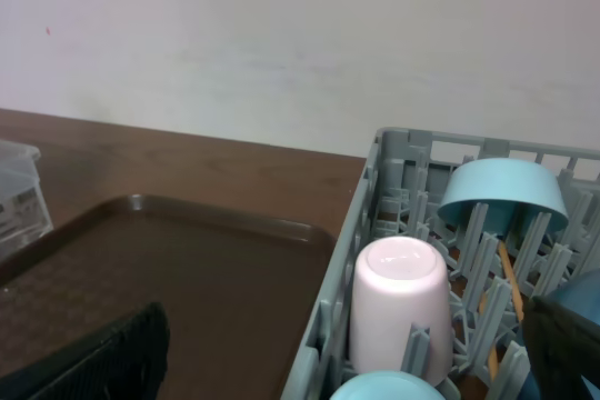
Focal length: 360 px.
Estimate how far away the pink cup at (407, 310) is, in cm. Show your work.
Real span ≈ 6.1 cm
Opposite edges: (351, 306), (449, 313)
Span in the image = √((449 - 351)² + (313 - 306)²) = 98 px
Depth = focal length · real span / span in the image = 360 · 6.1 / 98 = 22.4 cm
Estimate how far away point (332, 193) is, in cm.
51.2
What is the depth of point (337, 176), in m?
0.56
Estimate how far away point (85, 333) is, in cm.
28.6
